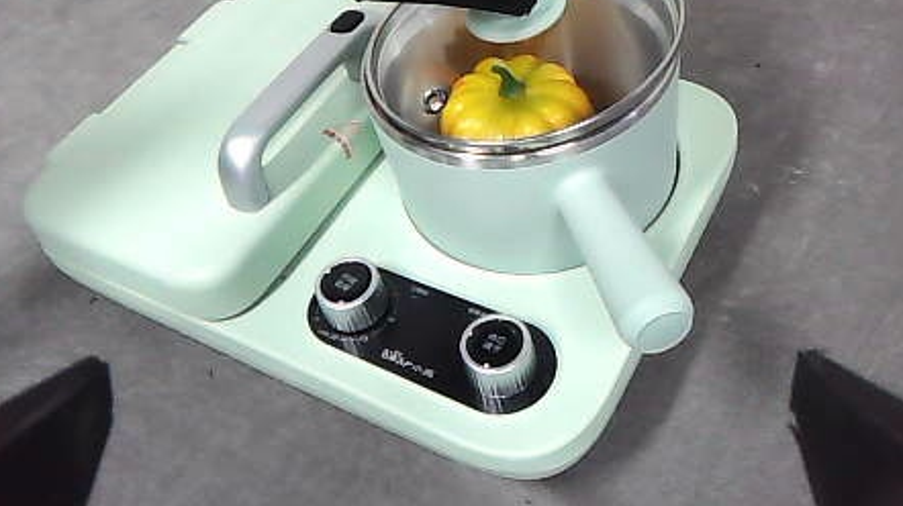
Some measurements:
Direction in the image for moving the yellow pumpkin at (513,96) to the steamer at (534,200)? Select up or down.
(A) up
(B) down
(B) down
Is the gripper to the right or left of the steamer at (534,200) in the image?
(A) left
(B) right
(A) left
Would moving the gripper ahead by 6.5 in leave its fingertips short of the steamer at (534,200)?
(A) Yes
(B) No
(A) Yes
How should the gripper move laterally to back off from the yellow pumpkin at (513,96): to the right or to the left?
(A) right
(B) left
(B) left
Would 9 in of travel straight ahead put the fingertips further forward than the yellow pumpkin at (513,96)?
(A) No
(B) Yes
(A) No
